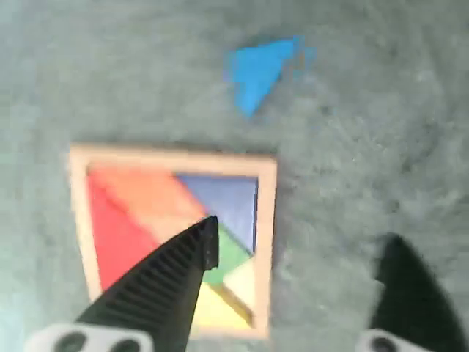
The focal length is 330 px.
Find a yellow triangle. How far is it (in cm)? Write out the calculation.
Location: (238, 280)
Edges: (225, 285), (253, 284)
Apparent span = √((253 − 225)² + (285 − 284)²) = 28 px
Actual span ≈ 1.9 cm
Distance = focal length × actual span ÷ apparent span = 330 × 1.9 ÷ 28 = 22.4 cm
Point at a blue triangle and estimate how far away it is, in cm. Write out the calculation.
Location: (256, 66)
Edges: (236, 51), (276, 79)
Apparent span = √((276 − 236)² + (79 − 51)²) = 49 px
Actual span ≈ 2.6 cm
Distance = focal length × actual span ÷ apparent span = 330 × 2.6 ÷ 49 = 17.5 cm
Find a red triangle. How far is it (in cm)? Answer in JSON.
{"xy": [122, 243], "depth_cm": 22.5}
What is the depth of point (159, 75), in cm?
18.9
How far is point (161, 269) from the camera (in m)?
0.098
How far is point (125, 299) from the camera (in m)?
0.087
